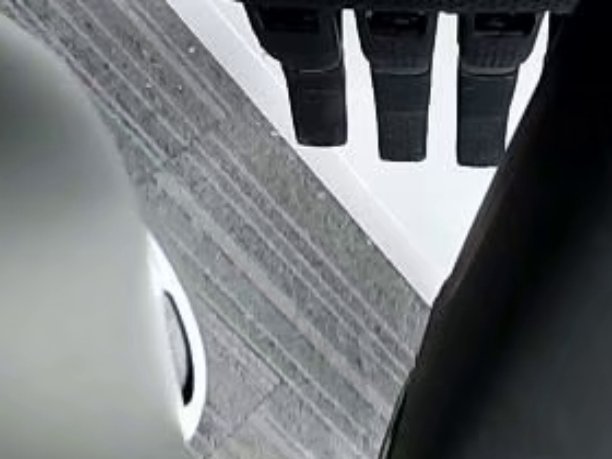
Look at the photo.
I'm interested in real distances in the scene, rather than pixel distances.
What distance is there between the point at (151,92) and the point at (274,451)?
~333 mm
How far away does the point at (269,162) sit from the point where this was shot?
~618 mm
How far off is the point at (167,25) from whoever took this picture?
~604 mm
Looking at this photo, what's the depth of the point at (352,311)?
~625 mm
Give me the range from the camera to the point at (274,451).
~604 mm
